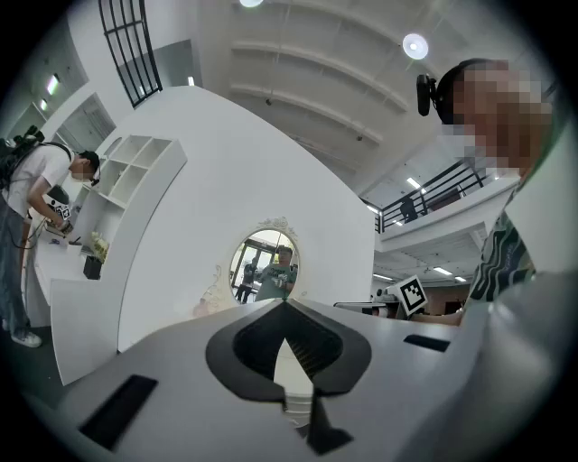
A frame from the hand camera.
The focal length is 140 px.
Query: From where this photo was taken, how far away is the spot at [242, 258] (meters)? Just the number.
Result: 0.873
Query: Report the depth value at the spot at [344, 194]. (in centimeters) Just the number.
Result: 126.2
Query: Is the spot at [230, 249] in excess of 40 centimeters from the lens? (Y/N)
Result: Y.
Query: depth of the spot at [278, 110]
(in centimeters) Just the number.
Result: 367.1
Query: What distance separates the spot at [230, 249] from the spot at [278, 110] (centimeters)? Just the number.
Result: 503.5
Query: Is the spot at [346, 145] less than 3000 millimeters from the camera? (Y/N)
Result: N.
